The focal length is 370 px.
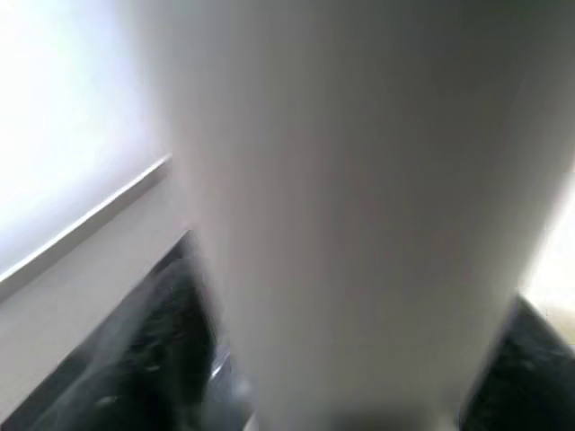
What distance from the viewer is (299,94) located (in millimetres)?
62

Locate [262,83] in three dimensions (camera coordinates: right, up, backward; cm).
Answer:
(-0.4, 2.2, -6.2)

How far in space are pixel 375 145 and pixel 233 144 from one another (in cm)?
2.7

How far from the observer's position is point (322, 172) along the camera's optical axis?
2.61 inches

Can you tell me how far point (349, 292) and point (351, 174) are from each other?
2.4 cm

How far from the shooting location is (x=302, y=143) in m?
0.065

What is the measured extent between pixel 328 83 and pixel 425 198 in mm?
27

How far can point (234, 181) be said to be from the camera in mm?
75

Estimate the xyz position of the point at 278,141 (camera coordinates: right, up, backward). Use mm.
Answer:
(-2, 13, -67)

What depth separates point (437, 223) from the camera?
0.223 ft

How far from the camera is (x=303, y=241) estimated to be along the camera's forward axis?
0.073 metres

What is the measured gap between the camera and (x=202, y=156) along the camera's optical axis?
0.249 ft

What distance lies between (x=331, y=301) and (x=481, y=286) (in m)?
0.031

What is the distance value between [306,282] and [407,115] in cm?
3.8

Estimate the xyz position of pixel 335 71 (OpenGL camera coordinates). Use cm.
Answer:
(0.8, 2.3, -5.9)

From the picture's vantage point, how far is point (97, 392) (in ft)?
0.225

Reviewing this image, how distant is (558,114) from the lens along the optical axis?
0.067 metres

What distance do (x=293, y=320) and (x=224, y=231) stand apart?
0.98 inches
